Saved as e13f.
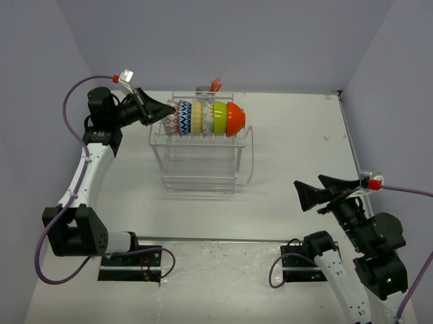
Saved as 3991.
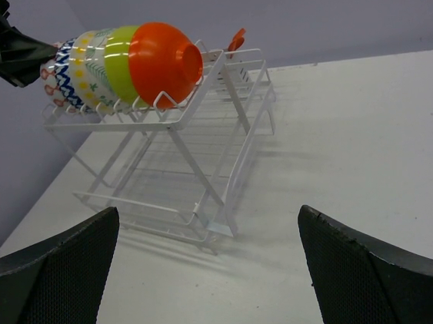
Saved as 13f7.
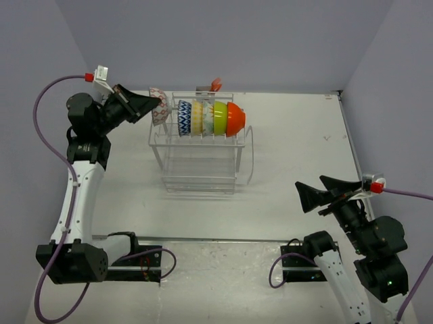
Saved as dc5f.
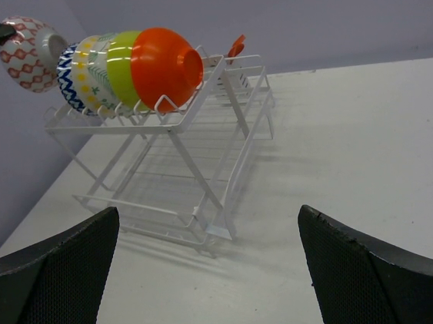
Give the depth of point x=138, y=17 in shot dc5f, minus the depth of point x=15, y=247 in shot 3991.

14.1 cm

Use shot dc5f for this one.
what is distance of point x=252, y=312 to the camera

~42.5 cm

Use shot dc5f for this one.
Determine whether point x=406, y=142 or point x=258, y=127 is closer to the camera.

point x=406, y=142

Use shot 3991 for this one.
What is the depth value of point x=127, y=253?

~57.9 cm

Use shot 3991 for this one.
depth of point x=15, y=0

~80.4 cm

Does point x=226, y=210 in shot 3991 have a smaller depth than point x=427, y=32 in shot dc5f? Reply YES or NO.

YES

